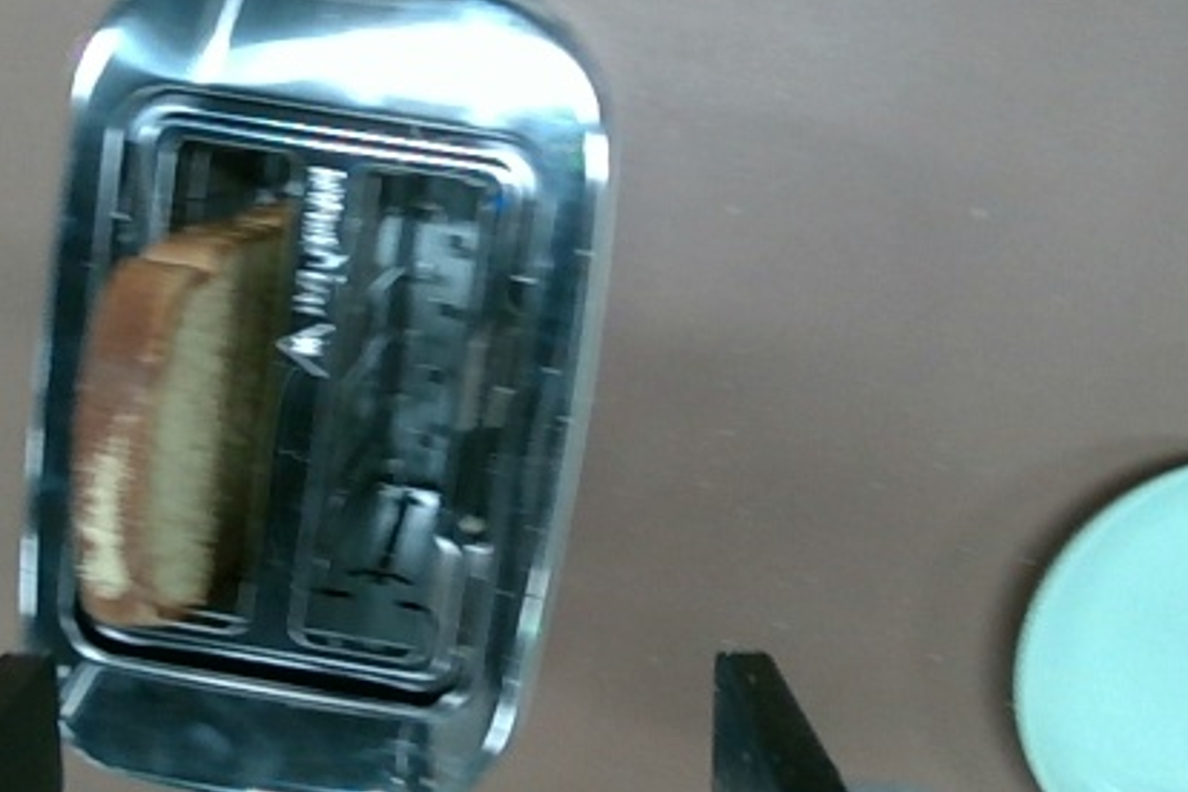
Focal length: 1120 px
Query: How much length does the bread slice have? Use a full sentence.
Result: The estimated length of the bread slice is 0.107 m.
